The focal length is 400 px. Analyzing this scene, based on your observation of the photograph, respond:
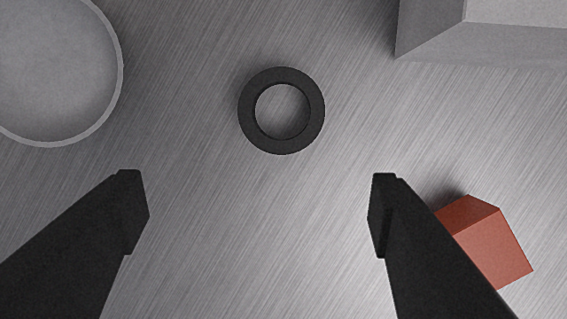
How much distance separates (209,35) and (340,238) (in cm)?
14.3

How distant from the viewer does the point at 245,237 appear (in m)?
0.241

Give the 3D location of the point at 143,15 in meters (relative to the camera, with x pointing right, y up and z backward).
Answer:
(-0.081, 0.083, -0.229)

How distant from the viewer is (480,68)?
0.744 feet

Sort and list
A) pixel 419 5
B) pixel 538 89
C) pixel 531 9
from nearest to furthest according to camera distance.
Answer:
pixel 531 9
pixel 419 5
pixel 538 89

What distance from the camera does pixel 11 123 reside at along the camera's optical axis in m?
0.218

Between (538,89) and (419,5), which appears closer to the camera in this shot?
(419,5)

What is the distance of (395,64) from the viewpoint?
22.8 cm

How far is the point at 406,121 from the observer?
231 mm

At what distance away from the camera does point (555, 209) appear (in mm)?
234

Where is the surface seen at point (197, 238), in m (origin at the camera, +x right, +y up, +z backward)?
(-0.053, -0.048, -0.242)

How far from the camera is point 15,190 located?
0.792 feet

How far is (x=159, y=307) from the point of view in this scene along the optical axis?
0.247m

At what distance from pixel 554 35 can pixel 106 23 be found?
0.667 ft

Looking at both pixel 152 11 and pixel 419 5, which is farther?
pixel 152 11

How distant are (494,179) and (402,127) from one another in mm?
63

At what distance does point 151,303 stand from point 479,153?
21.8 cm
